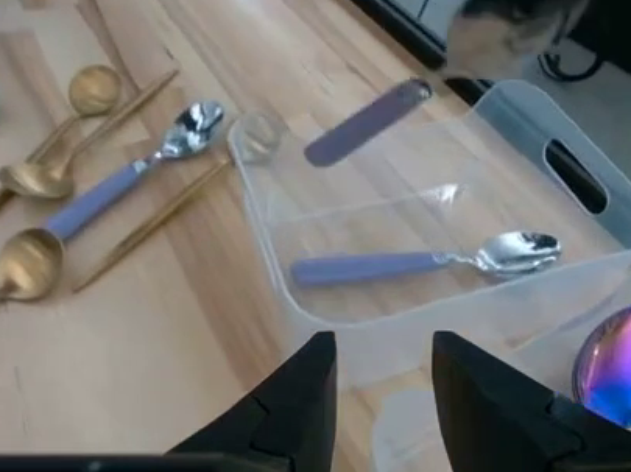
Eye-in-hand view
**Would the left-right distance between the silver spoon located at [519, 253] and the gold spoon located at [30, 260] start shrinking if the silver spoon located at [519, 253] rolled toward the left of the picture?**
yes

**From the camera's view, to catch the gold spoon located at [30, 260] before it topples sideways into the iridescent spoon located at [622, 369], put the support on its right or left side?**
right

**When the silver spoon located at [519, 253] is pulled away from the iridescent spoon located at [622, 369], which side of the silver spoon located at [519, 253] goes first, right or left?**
left

